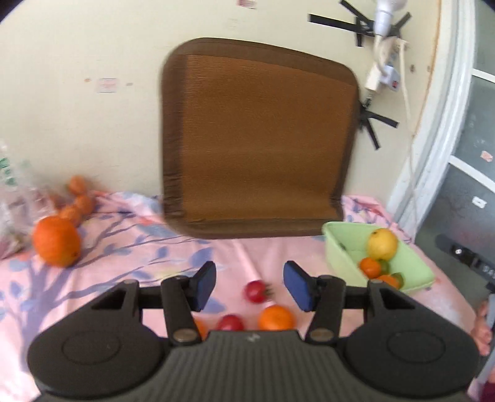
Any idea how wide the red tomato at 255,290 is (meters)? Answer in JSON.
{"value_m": 0.031}

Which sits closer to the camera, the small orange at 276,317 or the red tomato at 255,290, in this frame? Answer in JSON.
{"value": "small orange"}

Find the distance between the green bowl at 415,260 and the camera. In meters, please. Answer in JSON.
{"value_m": 0.332}

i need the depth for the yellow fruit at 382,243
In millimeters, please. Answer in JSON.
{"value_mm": 355}

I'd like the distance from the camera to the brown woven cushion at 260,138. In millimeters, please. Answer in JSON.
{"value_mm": 395}

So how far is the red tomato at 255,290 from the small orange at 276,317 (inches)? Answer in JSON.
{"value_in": 1.8}

